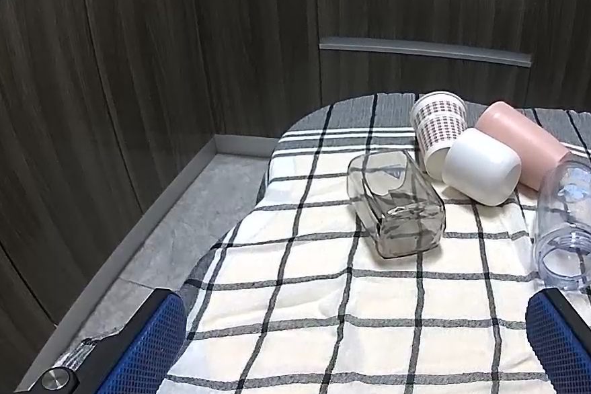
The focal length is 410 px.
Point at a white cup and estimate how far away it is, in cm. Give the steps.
Location: (481, 165)
Edges: (449, 149), (515, 187)
Apparent size = sqrt((515 - 449)^2 + (187 - 149)^2) = 76 px
Actual size ≈ 7.9 cm
Distance from the camera = focal length * actual size / apparent size = 410 * 7.9 / 76 = 42.6 cm
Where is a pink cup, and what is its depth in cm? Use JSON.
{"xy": [537, 147], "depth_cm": 42.0}
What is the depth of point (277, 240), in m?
0.379
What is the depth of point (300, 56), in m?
1.158
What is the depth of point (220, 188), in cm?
126.8
